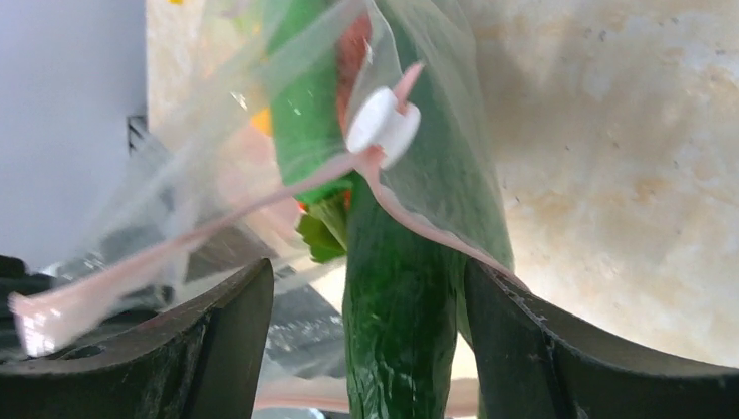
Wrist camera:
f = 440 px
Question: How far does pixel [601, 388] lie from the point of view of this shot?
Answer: 2.3 inches.

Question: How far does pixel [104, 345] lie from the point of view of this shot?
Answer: 3.1 inches.

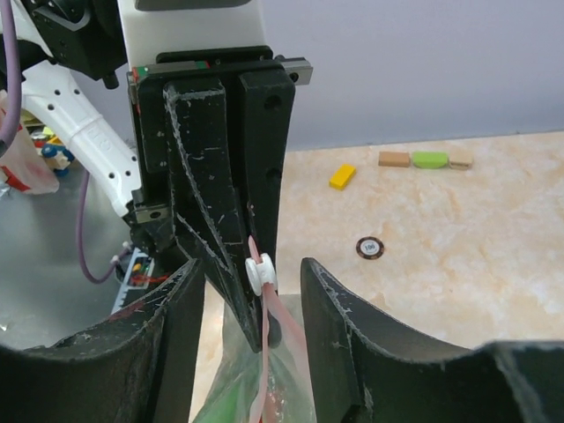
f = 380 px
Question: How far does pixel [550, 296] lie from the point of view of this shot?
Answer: 19.1 inches.

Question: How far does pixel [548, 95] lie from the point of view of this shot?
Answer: 27.4 inches.

